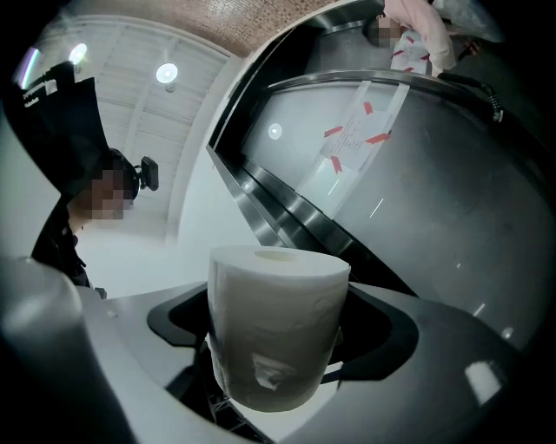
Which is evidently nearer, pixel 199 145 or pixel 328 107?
pixel 328 107

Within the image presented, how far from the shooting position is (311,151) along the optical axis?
2.022ft

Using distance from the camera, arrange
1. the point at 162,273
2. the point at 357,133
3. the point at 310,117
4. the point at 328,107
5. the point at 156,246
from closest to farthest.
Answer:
1. the point at 357,133
2. the point at 328,107
3. the point at 310,117
4. the point at 162,273
5. the point at 156,246

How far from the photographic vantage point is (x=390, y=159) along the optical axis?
355mm

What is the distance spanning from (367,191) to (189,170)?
4610 mm

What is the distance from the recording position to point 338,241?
46.0 cm

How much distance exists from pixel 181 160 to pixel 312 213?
14.942 ft

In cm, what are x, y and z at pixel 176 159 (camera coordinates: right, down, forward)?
(-335.7, -204.8, 349.7)

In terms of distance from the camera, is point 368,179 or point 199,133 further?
point 199,133

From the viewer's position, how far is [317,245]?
0.511m

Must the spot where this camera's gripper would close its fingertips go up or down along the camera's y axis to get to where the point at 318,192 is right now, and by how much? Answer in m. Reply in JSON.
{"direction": "up", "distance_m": 0.180}

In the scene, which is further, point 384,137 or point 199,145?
point 199,145

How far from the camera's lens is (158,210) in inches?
155.23

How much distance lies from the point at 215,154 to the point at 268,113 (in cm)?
64.1

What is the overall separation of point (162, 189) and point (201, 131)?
247.3 cm

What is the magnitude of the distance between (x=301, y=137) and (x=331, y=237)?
58.4 centimetres

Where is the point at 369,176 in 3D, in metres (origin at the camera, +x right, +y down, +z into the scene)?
(0.335, -0.162, 0.410)

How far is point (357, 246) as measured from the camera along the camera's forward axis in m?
0.409

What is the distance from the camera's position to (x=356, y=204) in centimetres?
43.9

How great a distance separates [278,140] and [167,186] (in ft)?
16.160

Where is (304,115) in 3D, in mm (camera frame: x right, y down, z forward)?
(165, -651, 678)

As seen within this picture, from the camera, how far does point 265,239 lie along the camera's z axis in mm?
417

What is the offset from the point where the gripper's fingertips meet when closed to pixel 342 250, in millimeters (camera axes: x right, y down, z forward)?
(243, 55, 337)

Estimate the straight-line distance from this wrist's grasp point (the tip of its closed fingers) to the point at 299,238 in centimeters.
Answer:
39.5

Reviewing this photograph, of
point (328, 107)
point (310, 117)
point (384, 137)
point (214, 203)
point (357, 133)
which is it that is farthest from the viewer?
point (214, 203)

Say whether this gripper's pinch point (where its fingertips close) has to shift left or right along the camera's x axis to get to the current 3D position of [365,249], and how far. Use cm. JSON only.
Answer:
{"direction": "right", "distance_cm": 30.4}

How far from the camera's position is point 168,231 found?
3777 millimetres
